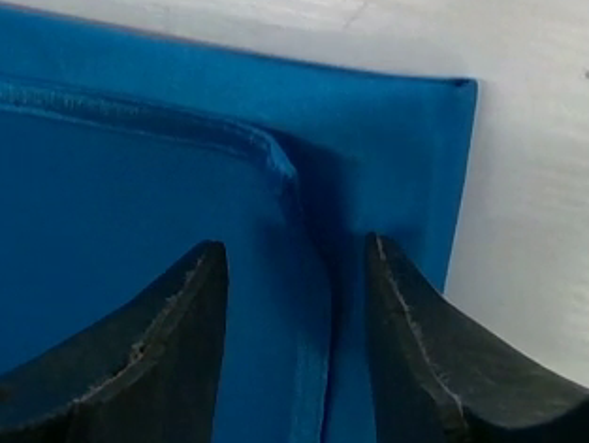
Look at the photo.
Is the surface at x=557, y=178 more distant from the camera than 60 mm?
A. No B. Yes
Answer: B
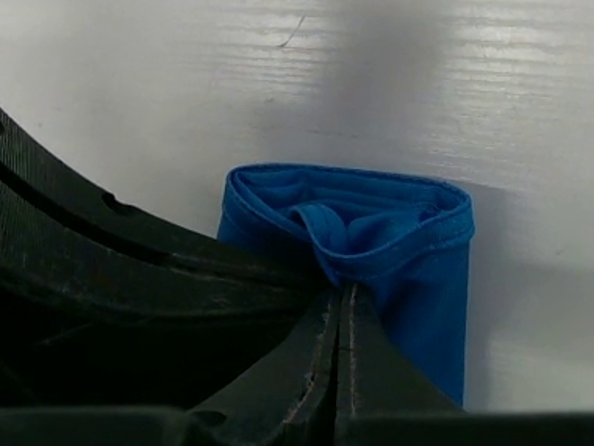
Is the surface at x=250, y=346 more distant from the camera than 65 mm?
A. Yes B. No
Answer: A
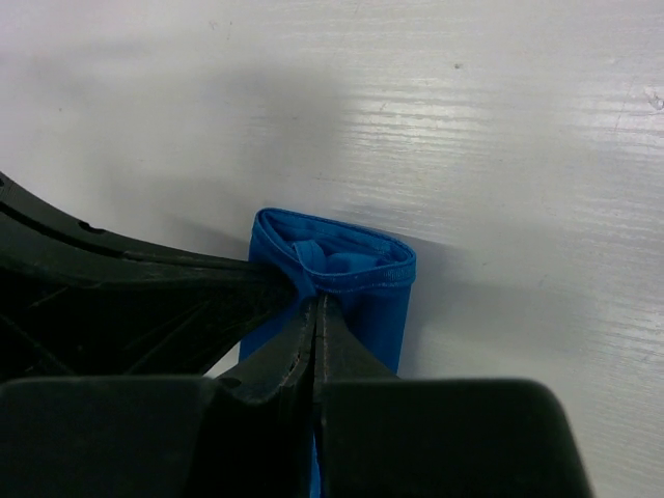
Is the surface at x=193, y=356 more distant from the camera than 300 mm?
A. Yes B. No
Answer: B
